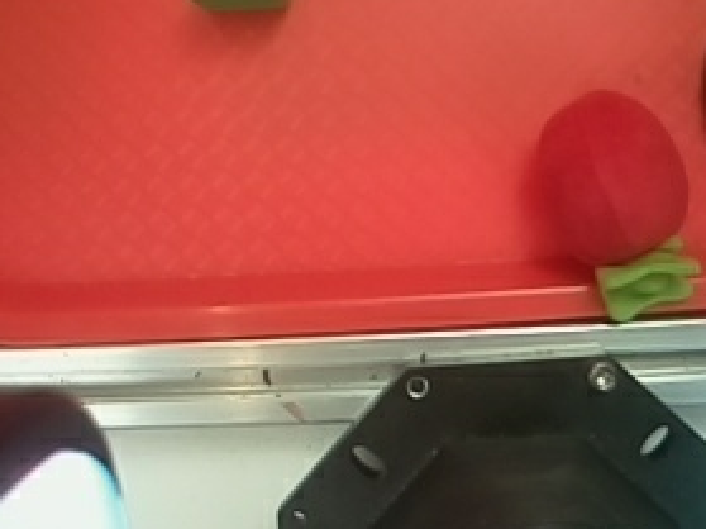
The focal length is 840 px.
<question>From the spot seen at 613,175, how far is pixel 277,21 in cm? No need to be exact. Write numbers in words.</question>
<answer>thirteen centimetres</answer>
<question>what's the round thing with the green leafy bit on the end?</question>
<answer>it looks like a toy radish or a similar red vegetable.</answer>
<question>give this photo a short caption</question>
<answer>toy vegetable at the edge of a tray</answer>
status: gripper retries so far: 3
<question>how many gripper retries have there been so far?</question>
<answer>there have been 3 gripper retries so far.</answer>
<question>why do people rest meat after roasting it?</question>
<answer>resting helps the meat hold onto its juices when it's cut.</answer>
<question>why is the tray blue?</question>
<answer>the tray is actually red, not blue.</answer>
